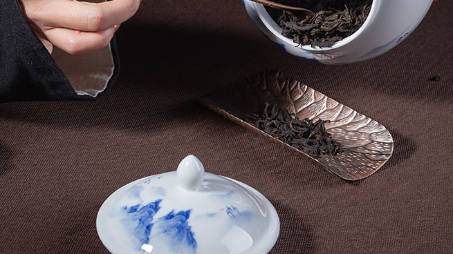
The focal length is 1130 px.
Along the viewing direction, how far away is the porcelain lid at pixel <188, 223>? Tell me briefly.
Maybe 57.1 centimetres.
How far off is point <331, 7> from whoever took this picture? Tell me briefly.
Roughly 66.1 centimetres from the viewpoint.
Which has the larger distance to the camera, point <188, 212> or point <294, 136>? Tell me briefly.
Point <294, 136>.
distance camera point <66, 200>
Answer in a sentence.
Its depth is about 63.6 centimetres.
